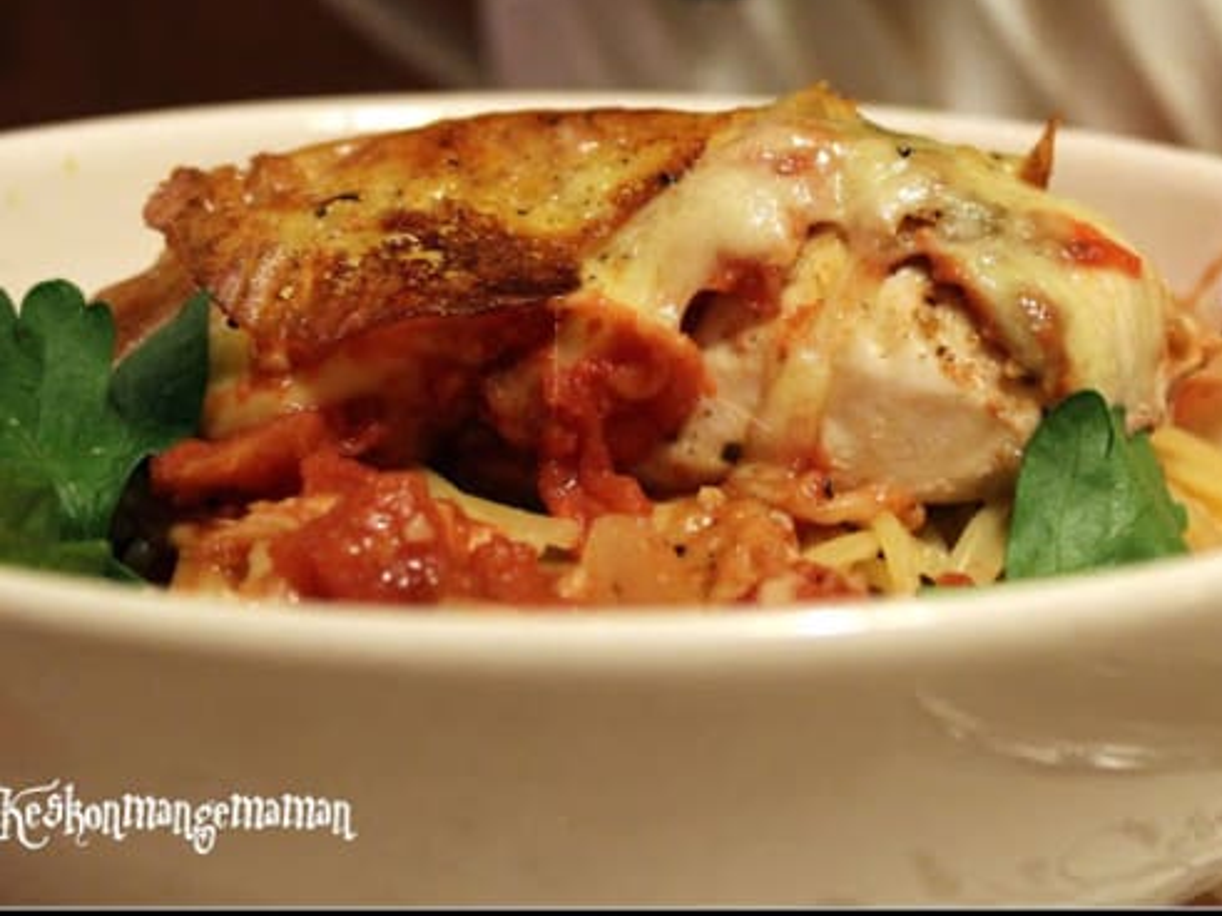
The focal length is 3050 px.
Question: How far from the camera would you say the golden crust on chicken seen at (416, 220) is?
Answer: about 35.2 centimetres

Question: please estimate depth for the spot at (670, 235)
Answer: about 34.5 centimetres

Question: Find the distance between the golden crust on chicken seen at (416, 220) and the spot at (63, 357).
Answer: about 4.4 centimetres

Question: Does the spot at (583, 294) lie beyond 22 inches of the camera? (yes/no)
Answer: no

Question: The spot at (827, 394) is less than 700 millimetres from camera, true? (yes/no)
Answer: yes

